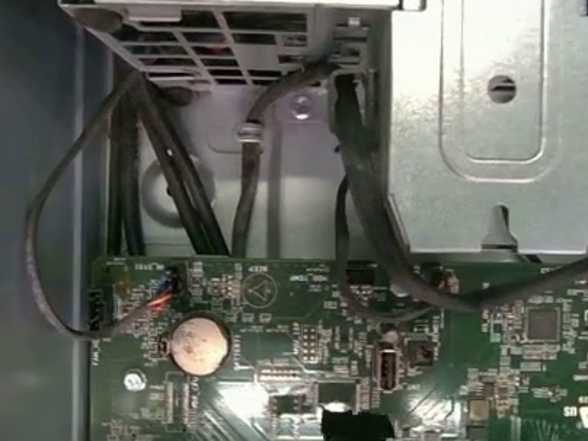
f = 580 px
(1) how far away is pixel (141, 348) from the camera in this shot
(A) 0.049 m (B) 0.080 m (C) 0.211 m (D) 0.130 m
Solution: (C)
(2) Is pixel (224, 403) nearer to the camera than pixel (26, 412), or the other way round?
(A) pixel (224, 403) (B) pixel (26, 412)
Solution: (B)
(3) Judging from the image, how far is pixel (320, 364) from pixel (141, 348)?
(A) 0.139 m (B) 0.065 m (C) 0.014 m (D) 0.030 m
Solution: (B)
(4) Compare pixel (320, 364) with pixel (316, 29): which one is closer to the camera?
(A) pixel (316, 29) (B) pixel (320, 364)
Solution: (A)
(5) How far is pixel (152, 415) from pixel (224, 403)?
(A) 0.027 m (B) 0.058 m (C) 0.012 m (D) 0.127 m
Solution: (A)
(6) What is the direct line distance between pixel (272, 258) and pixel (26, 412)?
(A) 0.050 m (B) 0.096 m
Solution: (B)
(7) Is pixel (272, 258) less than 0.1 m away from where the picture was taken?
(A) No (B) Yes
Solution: (A)
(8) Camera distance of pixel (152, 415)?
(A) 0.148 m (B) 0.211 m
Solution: (B)
